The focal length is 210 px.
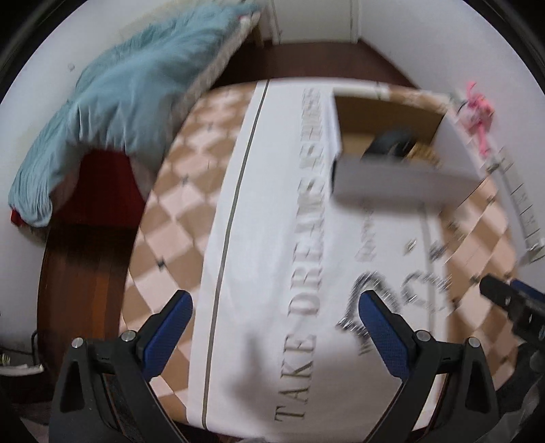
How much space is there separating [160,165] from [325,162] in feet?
1.005

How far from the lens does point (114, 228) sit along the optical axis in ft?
2.702

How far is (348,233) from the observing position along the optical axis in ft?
0.687

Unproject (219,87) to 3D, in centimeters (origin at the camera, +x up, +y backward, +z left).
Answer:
(105.9, -123.0, 39.8)

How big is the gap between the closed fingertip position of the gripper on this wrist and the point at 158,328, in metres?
0.076

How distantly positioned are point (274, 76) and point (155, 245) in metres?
1.467

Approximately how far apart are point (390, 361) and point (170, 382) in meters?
0.227

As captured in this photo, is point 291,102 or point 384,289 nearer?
point 384,289

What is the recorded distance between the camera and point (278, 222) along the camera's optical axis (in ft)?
0.742

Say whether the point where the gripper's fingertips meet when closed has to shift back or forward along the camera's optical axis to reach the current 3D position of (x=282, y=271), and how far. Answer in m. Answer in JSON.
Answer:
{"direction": "forward", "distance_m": 0.074}

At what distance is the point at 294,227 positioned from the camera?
22.2cm

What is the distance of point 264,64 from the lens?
4.301 ft

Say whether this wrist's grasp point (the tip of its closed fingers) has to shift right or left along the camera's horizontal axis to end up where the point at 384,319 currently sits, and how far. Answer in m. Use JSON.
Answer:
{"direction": "right", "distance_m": 0.051}

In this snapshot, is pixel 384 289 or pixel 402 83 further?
pixel 402 83

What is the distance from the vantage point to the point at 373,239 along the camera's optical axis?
0.203 m

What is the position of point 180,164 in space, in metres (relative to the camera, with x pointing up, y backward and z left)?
(0.104, -0.290, 0.146)

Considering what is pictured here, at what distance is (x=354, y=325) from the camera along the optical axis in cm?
17.3

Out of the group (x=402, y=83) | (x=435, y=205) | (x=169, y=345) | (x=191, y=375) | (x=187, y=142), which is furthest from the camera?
(x=402, y=83)

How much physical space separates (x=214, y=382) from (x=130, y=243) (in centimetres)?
84.4

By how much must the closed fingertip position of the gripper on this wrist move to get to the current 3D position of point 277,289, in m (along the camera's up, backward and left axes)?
(-0.022, -0.067, -0.004)

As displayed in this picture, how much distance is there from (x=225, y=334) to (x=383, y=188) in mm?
219

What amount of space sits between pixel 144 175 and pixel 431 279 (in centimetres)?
50.0

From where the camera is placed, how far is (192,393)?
0.162 metres

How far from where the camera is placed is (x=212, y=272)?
0.704 feet

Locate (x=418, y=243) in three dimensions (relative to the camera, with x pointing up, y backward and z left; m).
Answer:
(-0.013, -0.191, -0.160)

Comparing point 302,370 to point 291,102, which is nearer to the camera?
point 302,370

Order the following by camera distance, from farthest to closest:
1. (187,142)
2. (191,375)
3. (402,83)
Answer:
(402,83) > (187,142) > (191,375)
